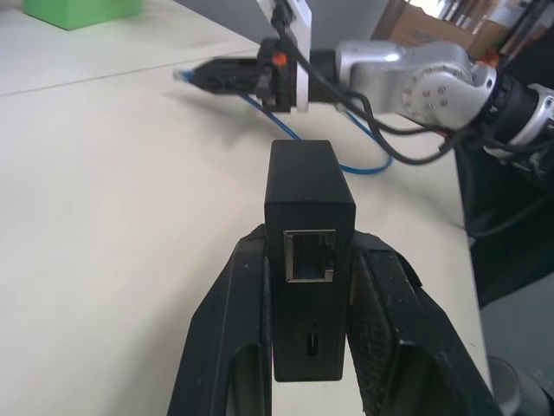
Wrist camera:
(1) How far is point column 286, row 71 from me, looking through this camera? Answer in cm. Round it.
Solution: 28 centimeters.
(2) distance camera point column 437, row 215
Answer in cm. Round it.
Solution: 36 centimeters.
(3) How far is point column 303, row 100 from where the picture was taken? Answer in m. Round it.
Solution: 0.29 meters.
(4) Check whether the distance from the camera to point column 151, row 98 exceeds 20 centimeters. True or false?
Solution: True.
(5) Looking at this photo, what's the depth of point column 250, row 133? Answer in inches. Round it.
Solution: 14 inches.
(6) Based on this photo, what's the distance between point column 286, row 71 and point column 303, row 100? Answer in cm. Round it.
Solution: 3 centimeters.
